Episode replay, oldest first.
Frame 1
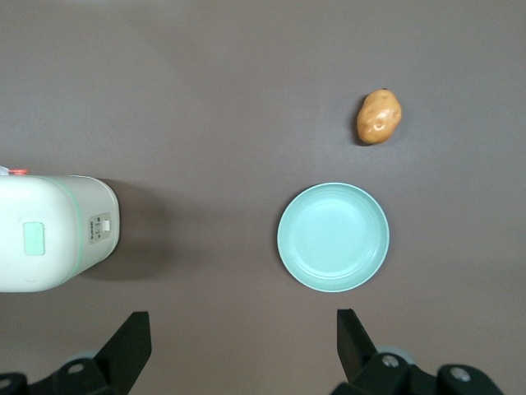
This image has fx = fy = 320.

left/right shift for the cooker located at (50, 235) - Left: 279 mm.
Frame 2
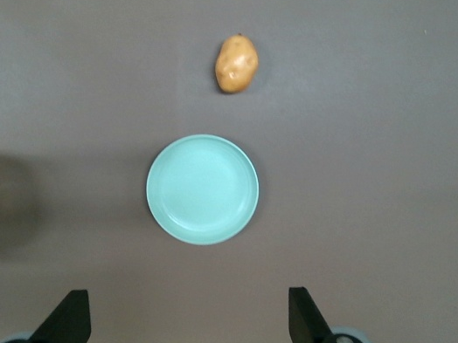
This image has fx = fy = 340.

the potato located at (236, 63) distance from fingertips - 437 mm.
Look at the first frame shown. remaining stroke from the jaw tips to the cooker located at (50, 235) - 257 mm.
